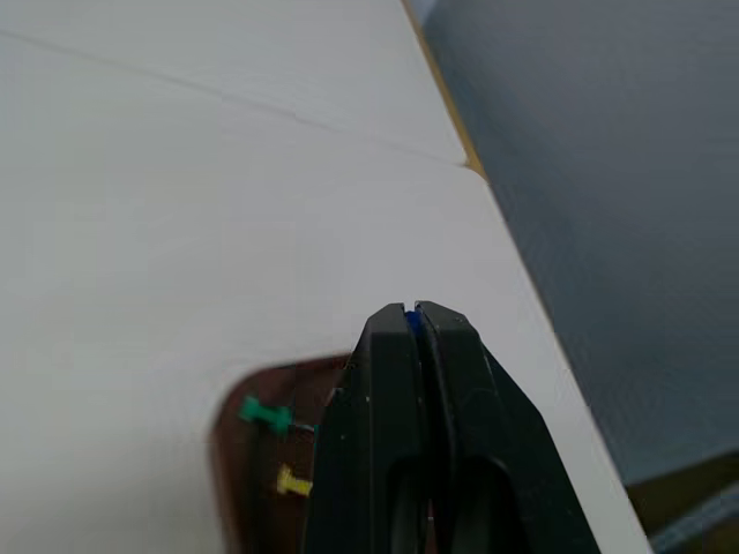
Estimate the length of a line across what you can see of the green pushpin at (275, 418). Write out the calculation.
True size ≈ 2.1 cm
Edges: (242, 403), (303, 430)
Size in the image = sqrt((303 - 242)^2 + (430 - 403)^2) = 67 px
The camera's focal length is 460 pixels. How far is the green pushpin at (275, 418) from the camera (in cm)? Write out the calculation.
Depth = focal length * true size / size in the image = 460 * 2.1 / 67 = 14.4 cm
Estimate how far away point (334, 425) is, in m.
0.063
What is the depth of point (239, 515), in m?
0.127
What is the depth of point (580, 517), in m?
0.055
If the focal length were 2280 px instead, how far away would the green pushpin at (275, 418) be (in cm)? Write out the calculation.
Depth = focal length * true size / size in the image = 2280 * 2.1 / 67 = 71.5 cm
